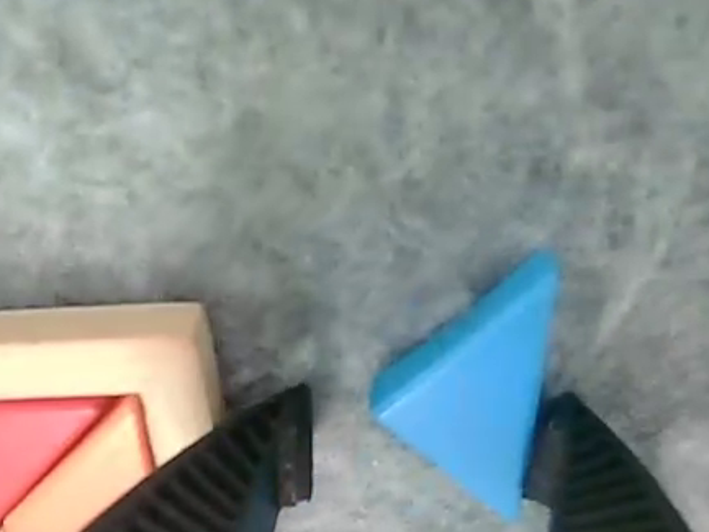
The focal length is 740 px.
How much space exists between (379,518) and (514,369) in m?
0.045

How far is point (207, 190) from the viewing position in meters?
0.105

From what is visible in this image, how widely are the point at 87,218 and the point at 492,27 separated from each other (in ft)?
0.203

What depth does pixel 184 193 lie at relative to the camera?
0.105m

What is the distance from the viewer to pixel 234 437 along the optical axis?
10.8 centimetres

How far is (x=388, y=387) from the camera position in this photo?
0.379ft

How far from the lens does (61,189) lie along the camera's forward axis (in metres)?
0.106

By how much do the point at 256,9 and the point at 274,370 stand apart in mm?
56

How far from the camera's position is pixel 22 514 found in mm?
122

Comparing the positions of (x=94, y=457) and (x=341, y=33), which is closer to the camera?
(x=341, y=33)

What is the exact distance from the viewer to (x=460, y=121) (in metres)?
0.098

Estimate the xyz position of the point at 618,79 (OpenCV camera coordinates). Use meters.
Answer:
(0.033, -0.023, 0.095)

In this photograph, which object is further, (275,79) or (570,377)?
(570,377)

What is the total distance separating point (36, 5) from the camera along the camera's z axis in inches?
3.66

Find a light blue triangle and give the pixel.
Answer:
(475,382)

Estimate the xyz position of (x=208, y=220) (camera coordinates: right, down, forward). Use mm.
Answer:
(-21, -7, 107)

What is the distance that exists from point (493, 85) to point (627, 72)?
16 millimetres
